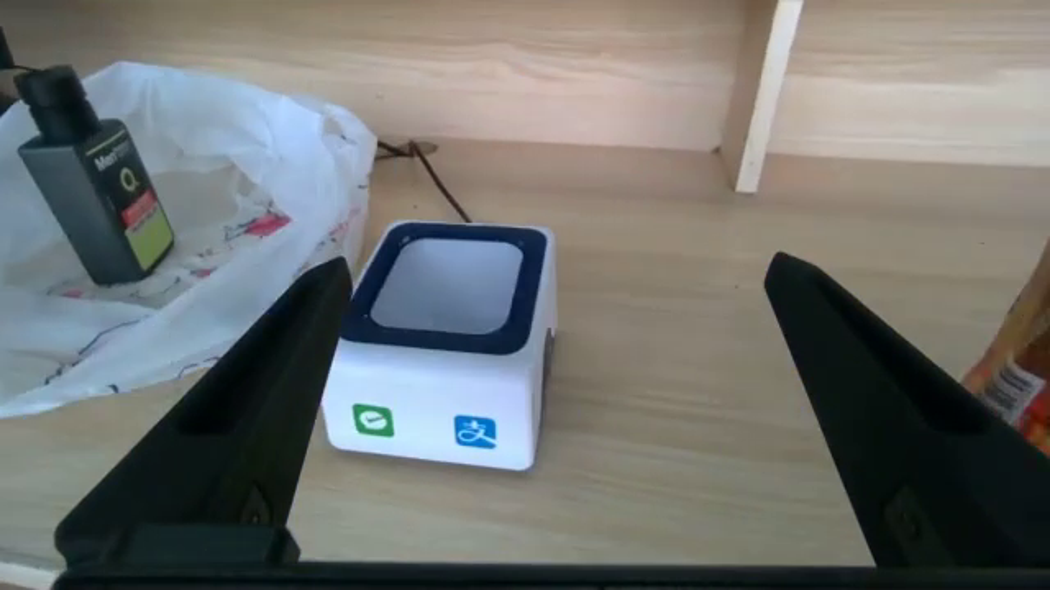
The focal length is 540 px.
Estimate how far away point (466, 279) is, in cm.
26.8
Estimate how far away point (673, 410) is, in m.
0.281
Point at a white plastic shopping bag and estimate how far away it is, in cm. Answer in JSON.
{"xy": [320, 148], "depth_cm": 44.6}
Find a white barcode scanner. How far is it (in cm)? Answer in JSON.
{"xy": [443, 354], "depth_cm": 22.7}
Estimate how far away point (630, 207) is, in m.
0.467
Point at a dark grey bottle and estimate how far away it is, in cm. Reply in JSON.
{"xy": [95, 187], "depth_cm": 35.3}
